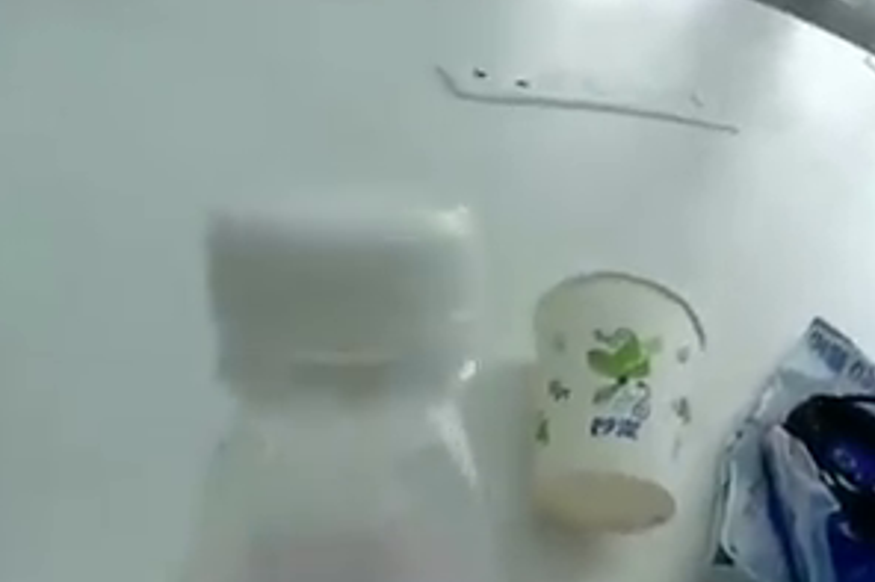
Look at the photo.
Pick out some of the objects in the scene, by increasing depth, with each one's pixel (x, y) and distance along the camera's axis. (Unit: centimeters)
white paper cup: [619, 355]; 20.6 cm
white power strip: [566, 90]; 44.5 cm

